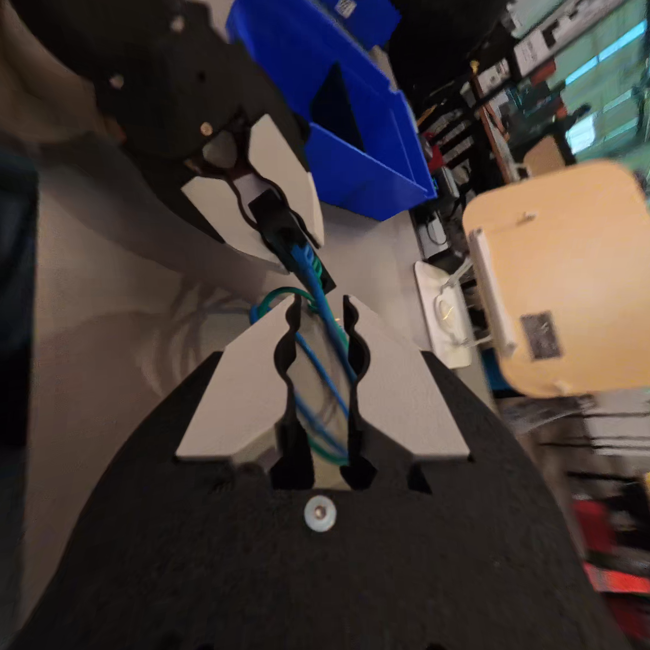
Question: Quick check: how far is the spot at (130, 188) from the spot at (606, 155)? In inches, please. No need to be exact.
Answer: 273 inches.

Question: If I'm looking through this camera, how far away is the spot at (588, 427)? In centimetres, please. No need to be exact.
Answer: 445 centimetres.

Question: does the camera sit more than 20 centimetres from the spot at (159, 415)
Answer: No.

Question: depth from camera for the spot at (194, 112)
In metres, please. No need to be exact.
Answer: 0.15 metres.

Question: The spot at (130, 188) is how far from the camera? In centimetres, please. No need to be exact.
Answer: 23 centimetres.

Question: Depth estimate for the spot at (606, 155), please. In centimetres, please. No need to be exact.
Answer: 448 centimetres.

